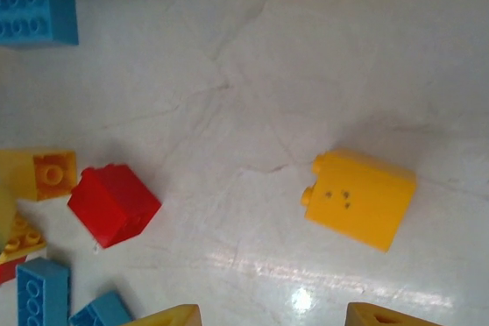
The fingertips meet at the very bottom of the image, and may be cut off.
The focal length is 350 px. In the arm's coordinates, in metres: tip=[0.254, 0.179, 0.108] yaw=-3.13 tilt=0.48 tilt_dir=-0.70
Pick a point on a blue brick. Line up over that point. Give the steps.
Blue brick: pixel (44, 279)
Where the gripper would land: (338, 232)
Offset right in the image ≈ -0.209 m
Offset up in the image ≈ -0.050 m
Image right, in the arm's axes = (cos(yaw), sin(yaw)) = (cos(-3.13), sin(-3.13)) = (-1.000, -0.012)
Image up, in the arm's axes = (-sin(yaw), cos(yaw)) = (0.012, -1.000)
Move = offset right × image right + offset up × image up = -0.209 × (-1.000, -0.012) + (-0.050) × (0.012, -1.000) = (0.208, 0.053) m
Goal = tip + move = (0.254, 0.179) + (0.208, 0.053) = (0.462, 0.232) m
Distance to move = √(0.208² + 0.053²) = 0.215 m
Lined up before moving (within 0.02 m)? 0.215 ≥ 0.02, so no
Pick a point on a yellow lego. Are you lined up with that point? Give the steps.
Yellow lego: pixel (361, 194)
Where the gripper would land: (338, 232)
Offset right in the image ≈ 0.014 m
Offset up in the image ≈ 0.026 m
Image right, in the arm's axes = (cos(yaw), sin(yaw)) = (cos(-3.13), sin(-3.13)) = (-1.000, -0.012)
Image up, in the arm's axes = (-sin(yaw), cos(yaw)) = (0.012, -1.000)
Move = offset right × image right + offset up × image up = 0.014 × (-1.000, -0.012) + 0.026 × (0.012, -1.000) = (-0.014, -0.026) m
Goal = tip + move = (0.254, 0.179) + (-0.014, -0.026) = (0.240, 0.153) m
Distance to move = √((-0.014)² + (-0.026)²) = 0.030 m
Lined up (within 0.02 m)? 0.030 ≥ 0.02, so no
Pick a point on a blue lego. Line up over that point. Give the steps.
Blue lego: pixel (31, 14)
Where the gripper would land: (338, 232)
Offset right in the image ≈ -0.189 m
Offset up in the image ≈ 0.128 m
Image right, in the arm's axes = (cos(yaw), sin(yaw)) = (cos(-3.13), sin(-3.13)) = (-1.000, -0.012)
Image up, in the arm's axes = (-sin(yaw), cos(yaw)) = (0.012, -1.000)
Move = offset right × image right + offset up × image up = -0.189 × (-1.000, -0.012) + 0.128 × (0.012, -1.000) = (0.191, -0.126) m
Goal = tip + move = (0.254, 0.179) + (0.191, -0.126) = (0.445, 0.053) m
Distance to move = √(0.191² + (-0.126)²) = 0.229 m
Lined up before moving (within 0.02 m)? 0.229 ≥ 0.02, so no
